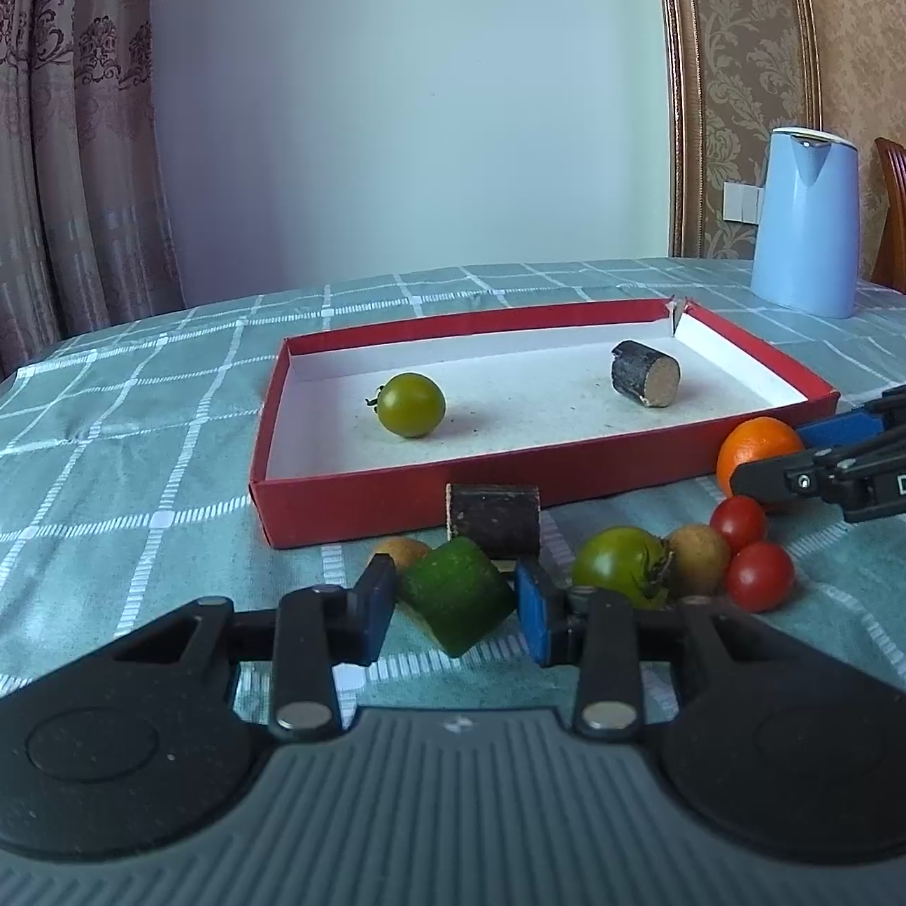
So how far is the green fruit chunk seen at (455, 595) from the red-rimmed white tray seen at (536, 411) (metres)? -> 0.186m
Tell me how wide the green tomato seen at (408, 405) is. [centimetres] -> 3.5cm
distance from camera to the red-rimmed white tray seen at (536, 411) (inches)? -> 12.2in
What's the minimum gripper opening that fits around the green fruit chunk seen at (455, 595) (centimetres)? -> 2.7cm
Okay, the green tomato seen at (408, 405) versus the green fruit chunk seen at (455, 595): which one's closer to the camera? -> the green fruit chunk
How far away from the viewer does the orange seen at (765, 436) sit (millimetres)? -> 207mm
